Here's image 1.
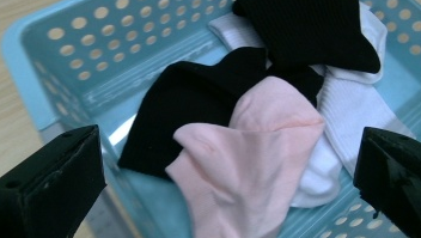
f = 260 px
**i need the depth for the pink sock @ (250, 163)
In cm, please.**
~17.6 cm.

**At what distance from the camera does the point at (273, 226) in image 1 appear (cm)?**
~17.8 cm.

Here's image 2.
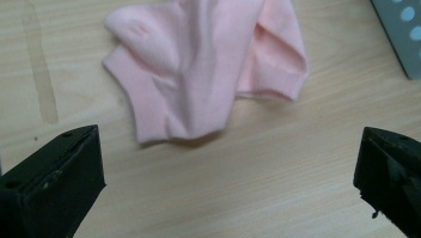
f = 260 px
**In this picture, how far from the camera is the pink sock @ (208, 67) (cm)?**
~18.1 cm.

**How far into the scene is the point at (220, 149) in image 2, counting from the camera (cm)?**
~17.2 cm.

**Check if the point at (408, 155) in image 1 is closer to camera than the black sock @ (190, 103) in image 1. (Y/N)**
Y.

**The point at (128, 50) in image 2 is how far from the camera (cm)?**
~17.8 cm.

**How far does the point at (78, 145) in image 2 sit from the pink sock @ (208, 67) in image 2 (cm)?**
~12.0 cm.

